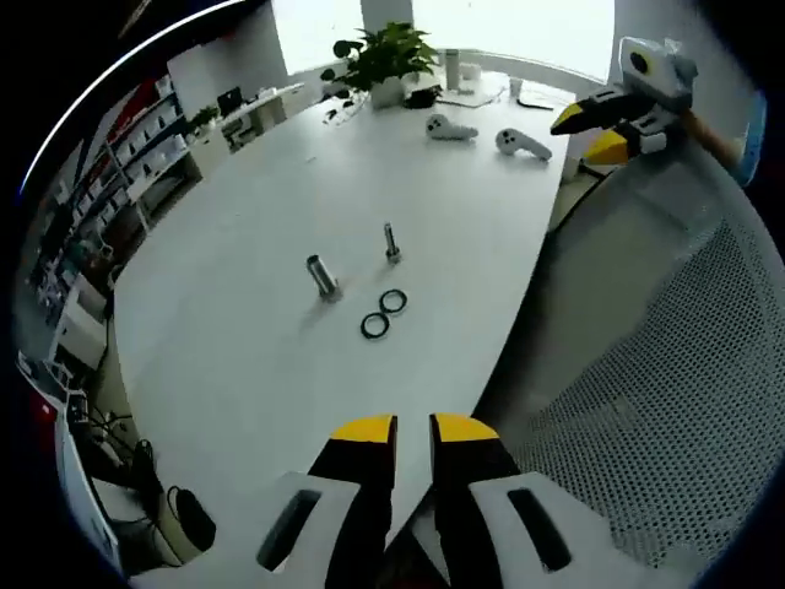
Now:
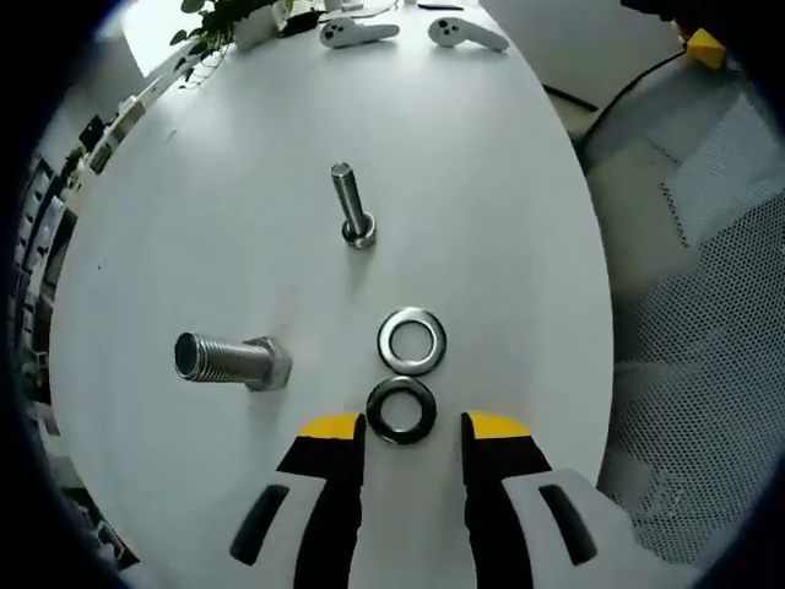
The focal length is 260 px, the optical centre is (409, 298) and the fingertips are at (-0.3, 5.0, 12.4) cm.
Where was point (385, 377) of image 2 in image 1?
[376, 310]
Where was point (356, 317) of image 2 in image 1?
[376, 286]
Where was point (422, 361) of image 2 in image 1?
[393, 308]
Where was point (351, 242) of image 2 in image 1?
[388, 257]
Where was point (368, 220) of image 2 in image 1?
[397, 250]
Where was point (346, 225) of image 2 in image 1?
[388, 249]
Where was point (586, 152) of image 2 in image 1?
[557, 240]
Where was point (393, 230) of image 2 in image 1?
[412, 259]
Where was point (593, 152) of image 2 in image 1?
[562, 240]
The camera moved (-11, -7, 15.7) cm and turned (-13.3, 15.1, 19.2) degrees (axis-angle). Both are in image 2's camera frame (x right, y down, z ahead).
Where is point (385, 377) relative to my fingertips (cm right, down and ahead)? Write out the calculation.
Same point in image 1: (376, 310)
Lens distortion: small
Corrected for the turn = (376, 310) rotated by (13.3, -15.1, -19.2) degrees = (298, 272)
Parallax in y = 272 − 377 = -105 px
Pixels from centre = 272 − 298 = -26 px
Depth = (focal length × move down − pixels from centre × move ahead) / parallax = (260 × (-7) − (-26) × 15.7) / (-105) = (-1820 − (-408.2)) / (-105) = -1411.8 / (-105) = 13.4 cm
Right of the camera = (x − centre x) × depth / focal length = (385 − 409) × 13.4 / 260 = -1.2 cm
Down from the camera = (y − centre y) × depth / focal length = (377 − 298) × 13.4 / 260 = 4.1 cm
Offset = (right, down, depth) − fingertips = (-1.2, 4.1, 13.4) − (-0.3, 5.0, 12.4) = (-0.9, -0.9, 1.0) cm
Between the fingers? maybe
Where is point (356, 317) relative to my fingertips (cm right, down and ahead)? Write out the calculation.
Same point in image 1: (376, 286)
Lens distortion: small
Corrected for the turn = (376, 286) rotated by (13.3, -15.1, -19.2) degrees = (287, 247)
Parallax in y = 247 − 317 = -70 px
Pixels from centre = 247 − 298 = -51 px
Depth = (focal length × move down − pixels from centre × move ahead) / parallax = (260 × (-7) − (-51) × 15.7) / (-70) = (-1820 − (-800.7)) / (-70) = -1019.3 / (-70) = 14.6 cm
Right of the camera = (x − centre x) × depth / focal length = (356 − 409) × 14.6 / 260 = -3.0 cm
Down from the camera = (y − centre y) × depth / focal length = (317 − 298) × 14.6 / 260 = 1.1 cm
Offset = (right, down, depth) − fingertips = (-3.0, 1.1, 14.6) − (-0.3, 5.0, 12.4) = (-2.7, -3.9, 2.2) cm
Between the fingers? no
